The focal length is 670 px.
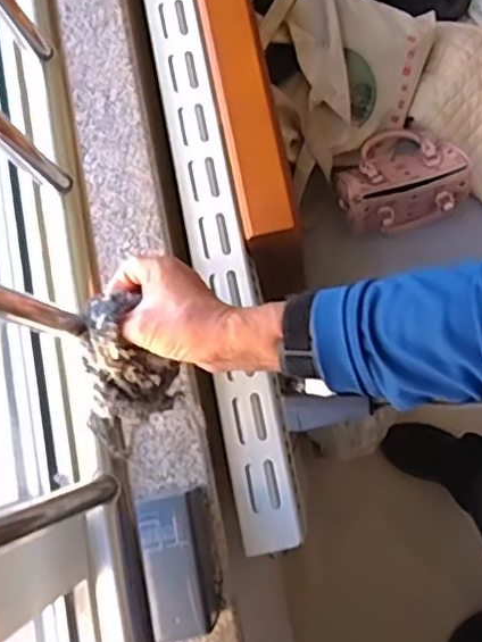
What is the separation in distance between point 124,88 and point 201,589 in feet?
1.739

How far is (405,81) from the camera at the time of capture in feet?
3.293

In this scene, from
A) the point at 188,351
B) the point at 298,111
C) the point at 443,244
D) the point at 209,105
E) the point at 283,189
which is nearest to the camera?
the point at 188,351

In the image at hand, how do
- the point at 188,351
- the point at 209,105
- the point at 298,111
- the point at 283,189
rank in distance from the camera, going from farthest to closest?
the point at 298,111 → the point at 209,105 → the point at 283,189 → the point at 188,351

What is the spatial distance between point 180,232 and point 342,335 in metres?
0.345

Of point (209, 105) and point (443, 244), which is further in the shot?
point (443, 244)

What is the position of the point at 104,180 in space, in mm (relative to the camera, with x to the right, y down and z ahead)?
(-150, -158, 752)

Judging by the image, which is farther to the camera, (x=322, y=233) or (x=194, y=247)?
(x=322, y=233)

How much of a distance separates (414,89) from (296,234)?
0.996 feet

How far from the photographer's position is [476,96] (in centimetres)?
102.6

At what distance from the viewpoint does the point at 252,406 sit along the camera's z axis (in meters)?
0.738

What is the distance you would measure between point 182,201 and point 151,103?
0.121 metres

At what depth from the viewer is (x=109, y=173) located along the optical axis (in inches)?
29.62

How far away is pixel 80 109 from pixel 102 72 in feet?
0.167

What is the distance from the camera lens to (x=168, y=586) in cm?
63.7

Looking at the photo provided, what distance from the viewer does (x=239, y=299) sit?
0.748 m

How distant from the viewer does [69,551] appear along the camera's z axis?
2.144ft

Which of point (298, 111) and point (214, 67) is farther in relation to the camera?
point (298, 111)

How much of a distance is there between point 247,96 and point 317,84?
263mm

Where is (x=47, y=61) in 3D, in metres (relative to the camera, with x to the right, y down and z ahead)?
(-0.177, -0.239, 0.619)

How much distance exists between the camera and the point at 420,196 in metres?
0.960

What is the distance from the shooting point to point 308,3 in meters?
0.958

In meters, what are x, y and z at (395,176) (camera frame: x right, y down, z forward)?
(0.230, -0.216, 0.974)
